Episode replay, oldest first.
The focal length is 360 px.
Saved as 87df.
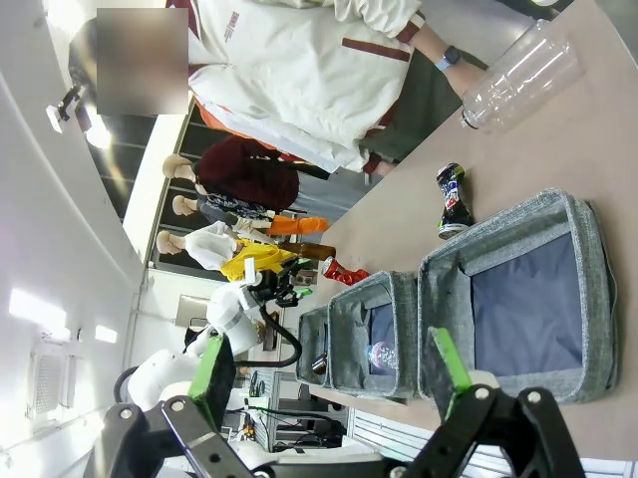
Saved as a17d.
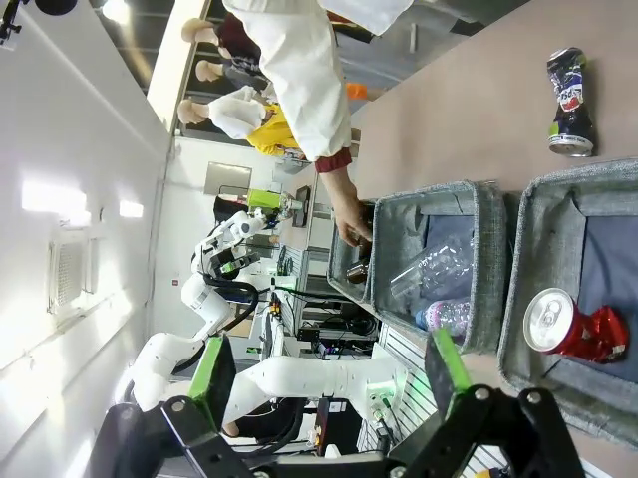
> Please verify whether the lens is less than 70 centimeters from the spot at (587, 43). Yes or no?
yes
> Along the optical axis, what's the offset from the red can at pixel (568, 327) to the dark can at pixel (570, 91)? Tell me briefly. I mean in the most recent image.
About 8.4 centimeters.
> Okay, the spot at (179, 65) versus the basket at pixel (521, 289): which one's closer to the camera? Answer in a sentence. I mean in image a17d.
The basket at pixel (521, 289) is the nearer one.
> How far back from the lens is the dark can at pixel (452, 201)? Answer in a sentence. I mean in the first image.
The dark can at pixel (452, 201) sits about 56.7 centimeters away.
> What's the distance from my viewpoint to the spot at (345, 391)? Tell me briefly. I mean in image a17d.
Roughly 93.3 centimeters from the viewpoint.
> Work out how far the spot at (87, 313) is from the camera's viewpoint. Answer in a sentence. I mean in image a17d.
The camera is 281.0 centimeters from the spot at (87, 313).
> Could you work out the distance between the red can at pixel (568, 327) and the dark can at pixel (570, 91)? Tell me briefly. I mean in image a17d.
Best guess: 26.5 centimeters.
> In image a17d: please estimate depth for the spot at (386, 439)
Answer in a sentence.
The depth is 89.4 centimeters.
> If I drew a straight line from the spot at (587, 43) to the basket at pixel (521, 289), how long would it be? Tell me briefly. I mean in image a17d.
approx 32.3 centimeters
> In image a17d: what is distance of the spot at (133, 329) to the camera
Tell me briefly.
433.1 centimeters or so.
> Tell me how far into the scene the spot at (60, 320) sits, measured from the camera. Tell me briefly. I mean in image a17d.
234.2 centimeters or so.
